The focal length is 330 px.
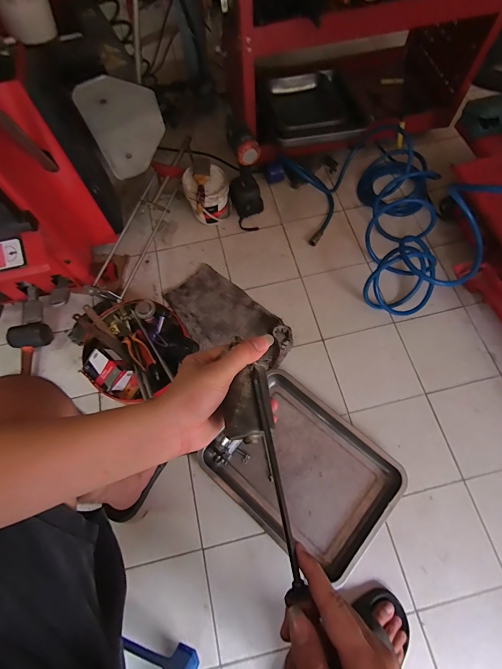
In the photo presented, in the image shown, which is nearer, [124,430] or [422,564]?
[124,430]

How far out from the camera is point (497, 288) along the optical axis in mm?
769

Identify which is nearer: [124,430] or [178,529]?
[124,430]

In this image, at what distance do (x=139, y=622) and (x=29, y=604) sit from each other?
0.466 metres

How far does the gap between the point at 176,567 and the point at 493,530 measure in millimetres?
676

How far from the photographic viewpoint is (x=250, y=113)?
2.778 ft

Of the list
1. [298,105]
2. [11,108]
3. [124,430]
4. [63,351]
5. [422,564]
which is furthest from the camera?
[298,105]

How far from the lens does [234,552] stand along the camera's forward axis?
697mm

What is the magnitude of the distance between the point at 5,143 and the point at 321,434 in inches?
34.84

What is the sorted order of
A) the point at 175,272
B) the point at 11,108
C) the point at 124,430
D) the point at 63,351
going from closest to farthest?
the point at 124,430
the point at 11,108
the point at 63,351
the point at 175,272

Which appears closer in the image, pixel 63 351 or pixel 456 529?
pixel 456 529

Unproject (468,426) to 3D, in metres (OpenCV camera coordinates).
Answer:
(0.511, 0.217, 0.780)

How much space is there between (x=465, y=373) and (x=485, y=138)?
626 millimetres

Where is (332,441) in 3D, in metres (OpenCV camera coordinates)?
(0.192, 0.251, 0.777)

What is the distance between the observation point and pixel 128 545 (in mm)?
716

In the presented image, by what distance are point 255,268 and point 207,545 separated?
69.6 cm

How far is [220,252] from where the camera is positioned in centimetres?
98.6

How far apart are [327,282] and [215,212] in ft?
1.284

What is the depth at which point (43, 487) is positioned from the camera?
278 mm

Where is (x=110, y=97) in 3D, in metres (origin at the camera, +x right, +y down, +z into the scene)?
(-0.297, -0.503, 0.703)

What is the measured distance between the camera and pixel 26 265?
0.725 m

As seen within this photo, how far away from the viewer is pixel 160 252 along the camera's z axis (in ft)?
3.297

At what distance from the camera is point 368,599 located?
0.645 meters
